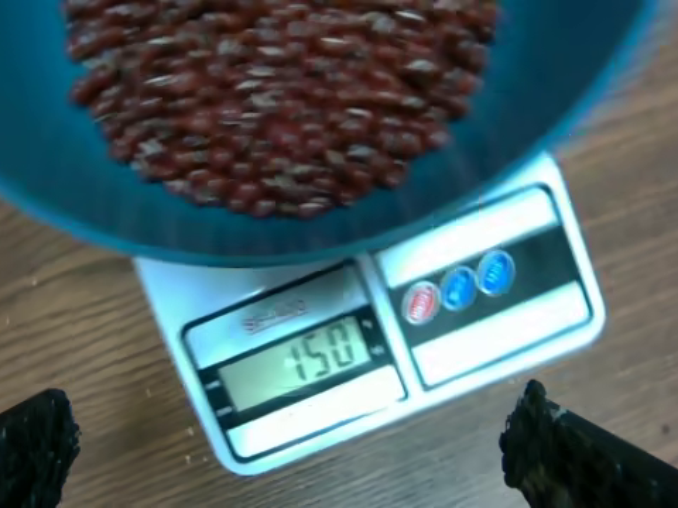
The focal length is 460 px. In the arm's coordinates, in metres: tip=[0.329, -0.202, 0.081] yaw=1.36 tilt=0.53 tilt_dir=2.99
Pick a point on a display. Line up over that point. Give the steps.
Display: pixel (305, 357)
Where the gripper would land: (302, 362)
Error right in the picture: about 0.002 m
Error up in the picture: about 0.001 m
Picture right, in the arm's axes = (cos(yaw), sin(yaw)) = (cos(1.36), sin(1.36)) = (0.209, 0.978)
Picture up, in the arm's axes = (-sin(yaw), cos(yaw)) = (-0.978, 0.209)
Move = error right * picture right + error up * picture up = 0.002 * (0.209, 0.978) + 0.001 * (-0.978, 0.209) = (-0.001, 0.002) m
Target = tip + move = (0.329, -0.202) + (-0.001, 0.002) = (0.328, -0.200) m
Distance to move = sqrt((-0.001)^2 + 0.002^2) = 0.002 m
Already lined up (within 0.02 m)? 0.002 < 0.02, so yes
